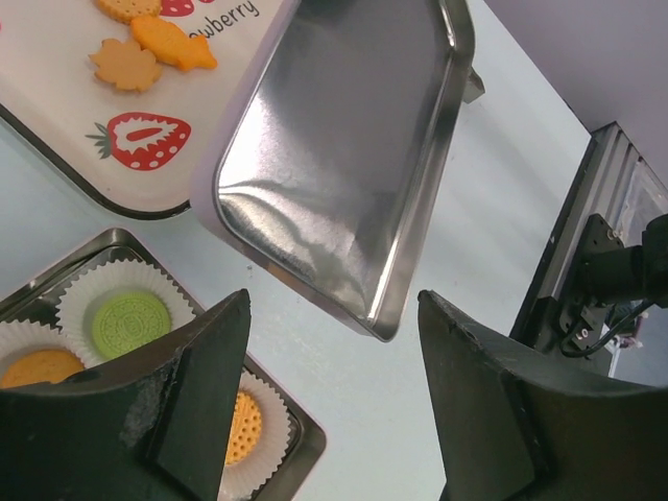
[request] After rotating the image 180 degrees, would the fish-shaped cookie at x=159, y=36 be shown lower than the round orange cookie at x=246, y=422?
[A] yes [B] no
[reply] [A]
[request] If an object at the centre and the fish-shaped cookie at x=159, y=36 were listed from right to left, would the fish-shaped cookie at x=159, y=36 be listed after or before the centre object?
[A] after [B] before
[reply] [A]
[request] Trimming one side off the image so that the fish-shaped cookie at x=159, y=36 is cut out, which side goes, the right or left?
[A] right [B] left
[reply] [B]
